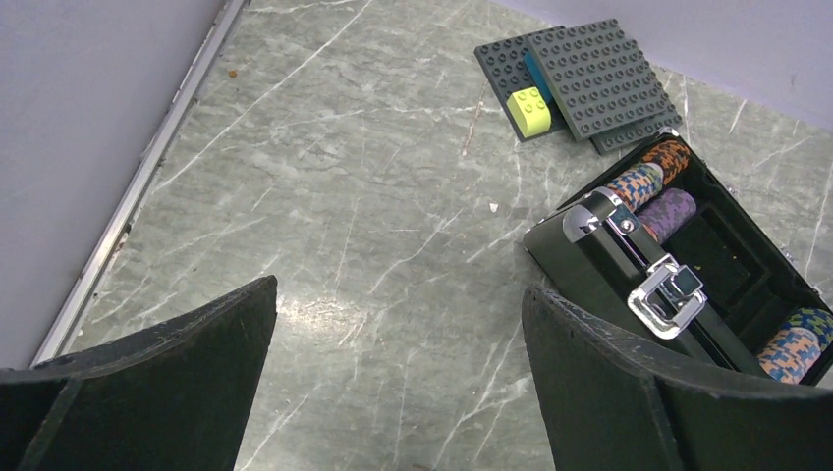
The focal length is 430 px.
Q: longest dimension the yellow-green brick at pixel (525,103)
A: 2.1 inches
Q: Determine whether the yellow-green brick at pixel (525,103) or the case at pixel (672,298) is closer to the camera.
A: the case
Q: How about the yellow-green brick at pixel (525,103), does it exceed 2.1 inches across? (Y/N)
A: N
